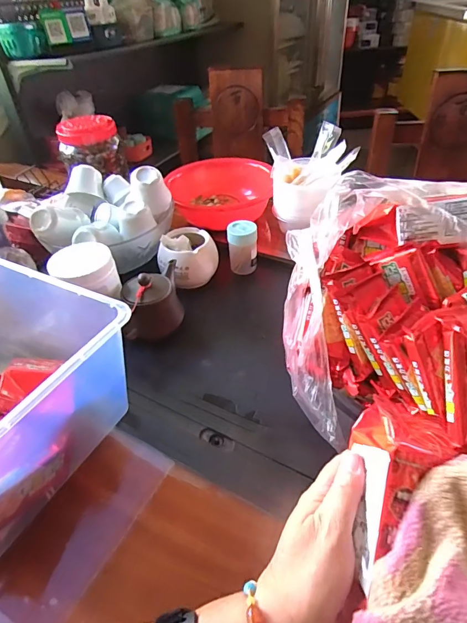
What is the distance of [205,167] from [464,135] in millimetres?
757

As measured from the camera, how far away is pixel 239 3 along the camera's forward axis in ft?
6.746

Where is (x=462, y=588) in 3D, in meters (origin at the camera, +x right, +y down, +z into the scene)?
(0.128, 0.154, 0.221)

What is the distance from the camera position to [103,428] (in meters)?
0.445

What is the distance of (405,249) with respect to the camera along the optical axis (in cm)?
40.0

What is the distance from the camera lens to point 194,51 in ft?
7.113

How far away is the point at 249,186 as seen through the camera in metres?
0.861

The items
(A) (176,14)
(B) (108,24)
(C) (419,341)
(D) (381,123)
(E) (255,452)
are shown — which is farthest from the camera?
(A) (176,14)

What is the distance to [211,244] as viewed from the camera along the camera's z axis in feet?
2.164

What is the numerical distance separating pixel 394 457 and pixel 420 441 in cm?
3.5

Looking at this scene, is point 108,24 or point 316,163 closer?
point 316,163

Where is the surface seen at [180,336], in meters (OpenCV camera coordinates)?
(-0.078, 0.037, 0.582)

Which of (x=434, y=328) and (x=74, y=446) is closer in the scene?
(x=434, y=328)

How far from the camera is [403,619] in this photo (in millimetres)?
211

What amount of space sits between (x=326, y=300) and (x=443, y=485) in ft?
0.657

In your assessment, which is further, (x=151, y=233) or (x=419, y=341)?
(x=151, y=233)

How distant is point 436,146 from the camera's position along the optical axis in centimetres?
110.4

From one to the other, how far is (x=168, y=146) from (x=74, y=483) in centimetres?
192.7

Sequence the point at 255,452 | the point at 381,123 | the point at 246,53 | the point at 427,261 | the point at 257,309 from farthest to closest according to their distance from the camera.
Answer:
the point at 246,53 → the point at 381,123 → the point at 257,309 → the point at 255,452 → the point at 427,261

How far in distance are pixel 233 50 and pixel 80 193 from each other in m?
1.948

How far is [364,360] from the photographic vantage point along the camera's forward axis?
0.404 metres

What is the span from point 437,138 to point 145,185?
2.871 ft

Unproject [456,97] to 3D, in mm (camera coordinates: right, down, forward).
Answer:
(586, -564, 1047)
